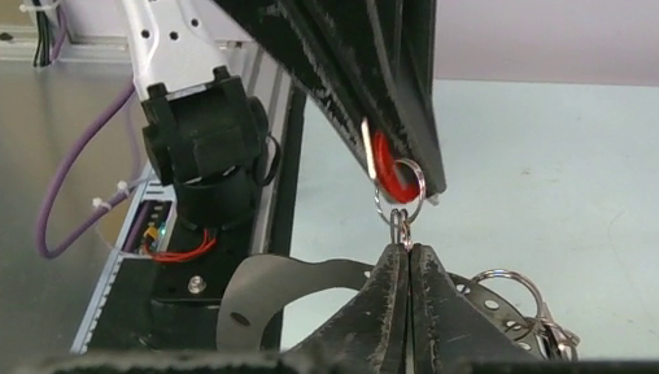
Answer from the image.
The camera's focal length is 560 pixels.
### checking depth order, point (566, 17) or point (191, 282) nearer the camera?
point (191, 282)

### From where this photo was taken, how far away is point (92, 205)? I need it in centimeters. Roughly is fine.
approximately 56 cm

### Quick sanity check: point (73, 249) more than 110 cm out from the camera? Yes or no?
no

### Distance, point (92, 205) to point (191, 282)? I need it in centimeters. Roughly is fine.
approximately 15 cm

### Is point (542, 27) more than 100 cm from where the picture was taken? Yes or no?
no

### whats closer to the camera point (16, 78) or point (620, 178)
point (620, 178)

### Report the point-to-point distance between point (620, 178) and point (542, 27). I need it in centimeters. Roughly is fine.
approximately 26 cm

